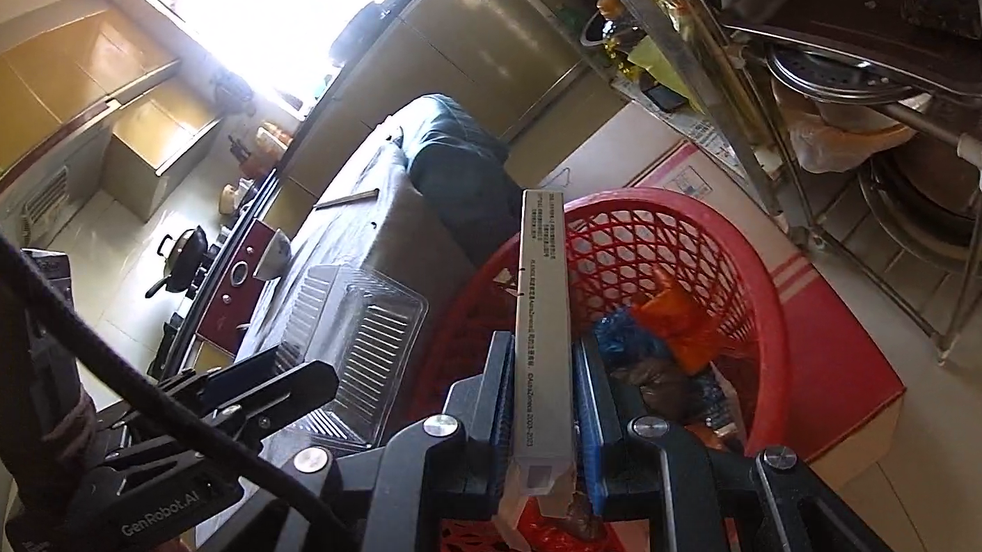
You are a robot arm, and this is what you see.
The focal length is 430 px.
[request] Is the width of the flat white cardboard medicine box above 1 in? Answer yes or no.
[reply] no
